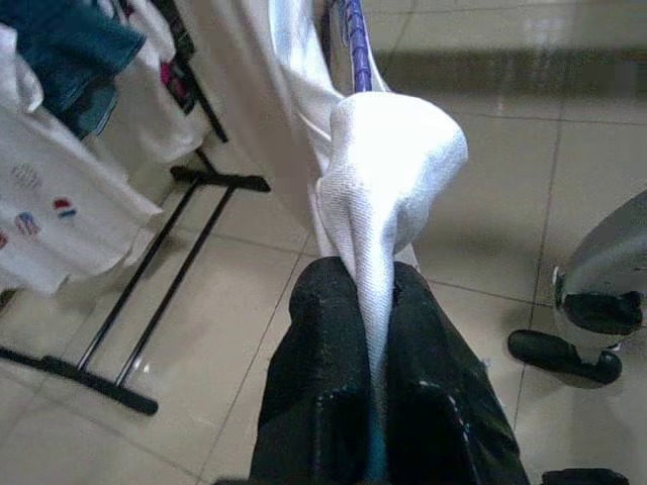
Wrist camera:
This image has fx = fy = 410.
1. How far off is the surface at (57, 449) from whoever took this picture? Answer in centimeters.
~93.7 centimeters
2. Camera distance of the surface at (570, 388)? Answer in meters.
~0.768 meters
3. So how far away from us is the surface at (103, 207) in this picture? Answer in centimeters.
~84.3 centimeters
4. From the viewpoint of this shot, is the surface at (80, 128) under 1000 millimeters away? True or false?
true
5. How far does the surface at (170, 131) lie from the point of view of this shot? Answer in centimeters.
~101.3 centimeters
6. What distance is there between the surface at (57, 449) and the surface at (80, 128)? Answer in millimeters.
~725 millimeters
